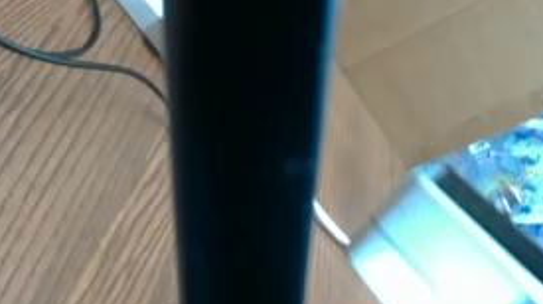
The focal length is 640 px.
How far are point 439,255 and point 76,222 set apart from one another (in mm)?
314

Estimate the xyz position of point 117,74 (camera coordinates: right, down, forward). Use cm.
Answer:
(-12.2, -6.2, 49.9)

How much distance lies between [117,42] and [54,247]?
7.94 inches

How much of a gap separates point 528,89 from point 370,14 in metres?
0.269

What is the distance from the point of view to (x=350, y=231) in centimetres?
75.1

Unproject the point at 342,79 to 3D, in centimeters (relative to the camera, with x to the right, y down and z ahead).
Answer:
(10.6, -11.0, 97.8)

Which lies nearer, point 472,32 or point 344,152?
point 344,152

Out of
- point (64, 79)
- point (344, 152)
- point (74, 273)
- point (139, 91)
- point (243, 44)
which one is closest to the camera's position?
point (243, 44)

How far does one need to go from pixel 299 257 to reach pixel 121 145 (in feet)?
1.410

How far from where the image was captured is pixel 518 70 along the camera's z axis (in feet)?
3.182

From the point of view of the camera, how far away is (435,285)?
12.5 centimetres

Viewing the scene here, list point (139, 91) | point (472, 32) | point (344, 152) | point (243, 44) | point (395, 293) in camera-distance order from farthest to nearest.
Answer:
point (472, 32) → point (344, 152) → point (139, 91) → point (395, 293) → point (243, 44)

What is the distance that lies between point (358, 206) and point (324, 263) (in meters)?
0.161

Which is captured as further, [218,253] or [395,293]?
[395,293]

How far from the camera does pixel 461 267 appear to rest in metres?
0.123

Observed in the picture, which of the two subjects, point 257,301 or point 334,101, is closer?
point 257,301

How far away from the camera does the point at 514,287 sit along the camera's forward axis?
11.6 cm

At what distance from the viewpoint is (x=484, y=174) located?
108.5cm

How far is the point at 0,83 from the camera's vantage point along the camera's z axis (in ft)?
1.282

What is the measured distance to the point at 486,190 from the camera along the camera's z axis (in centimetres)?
110.1

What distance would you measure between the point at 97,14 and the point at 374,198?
48.8 centimetres

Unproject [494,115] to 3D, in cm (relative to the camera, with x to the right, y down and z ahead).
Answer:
(34.7, -5.8, 101.6)

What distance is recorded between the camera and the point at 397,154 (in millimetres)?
1047
